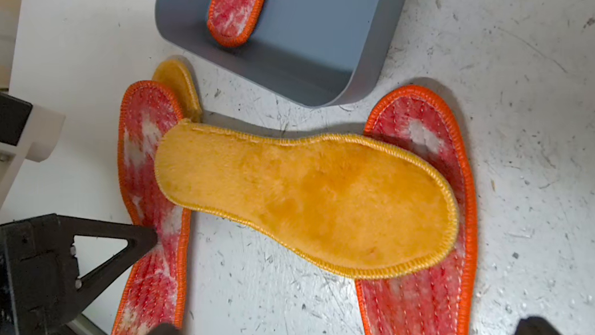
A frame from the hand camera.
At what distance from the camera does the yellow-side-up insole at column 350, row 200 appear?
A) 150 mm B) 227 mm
B
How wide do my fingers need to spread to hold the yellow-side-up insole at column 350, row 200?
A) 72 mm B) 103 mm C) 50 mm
A
